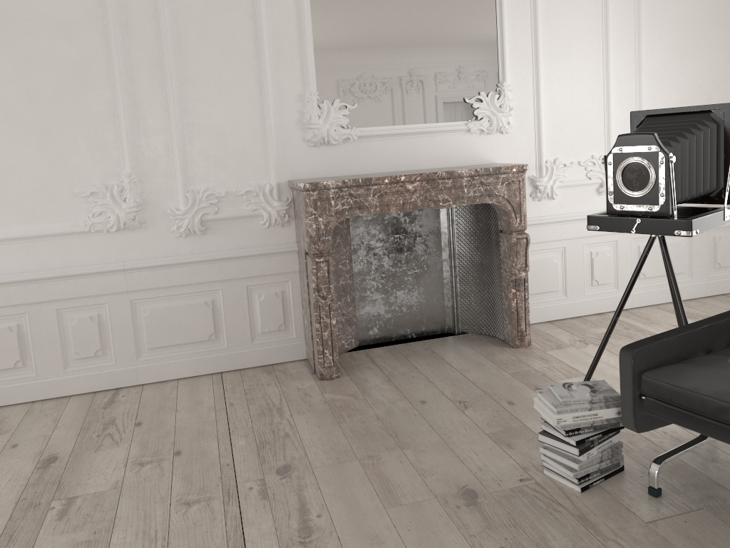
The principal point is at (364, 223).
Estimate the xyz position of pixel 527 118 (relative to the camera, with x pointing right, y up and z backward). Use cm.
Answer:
(120, 77, -463)

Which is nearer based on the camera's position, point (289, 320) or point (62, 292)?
point (62, 292)

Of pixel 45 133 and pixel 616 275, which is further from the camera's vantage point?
pixel 616 275

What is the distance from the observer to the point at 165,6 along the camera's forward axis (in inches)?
152

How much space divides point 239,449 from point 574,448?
5.20 feet

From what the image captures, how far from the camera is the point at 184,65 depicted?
13.0 ft

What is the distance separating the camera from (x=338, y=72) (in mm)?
4229

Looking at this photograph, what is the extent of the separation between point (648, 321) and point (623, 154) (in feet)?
7.07

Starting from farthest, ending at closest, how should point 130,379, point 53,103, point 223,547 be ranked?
1. point 130,379
2. point 53,103
3. point 223,547

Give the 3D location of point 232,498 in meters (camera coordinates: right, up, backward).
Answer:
(-0.56, -1.16, -2.67)

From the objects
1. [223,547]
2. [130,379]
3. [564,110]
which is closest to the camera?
[223,547]

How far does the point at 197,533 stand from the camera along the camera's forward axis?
2.44m

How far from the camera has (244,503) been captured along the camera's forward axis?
2.63 meters

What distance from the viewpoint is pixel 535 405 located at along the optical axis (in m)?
2.72

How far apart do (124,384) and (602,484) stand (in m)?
2.91

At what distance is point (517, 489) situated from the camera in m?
2.59

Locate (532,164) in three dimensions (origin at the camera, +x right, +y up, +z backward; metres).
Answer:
(1.25, 0.44, -4.68)

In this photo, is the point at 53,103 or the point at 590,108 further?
the point at 590,108

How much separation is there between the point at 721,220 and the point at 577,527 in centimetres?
162

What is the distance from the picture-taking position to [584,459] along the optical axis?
8.32 ft

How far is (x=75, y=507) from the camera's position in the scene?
2.68 meters

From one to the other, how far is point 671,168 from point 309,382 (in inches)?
93.8

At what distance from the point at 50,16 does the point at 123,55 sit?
1.48 ft
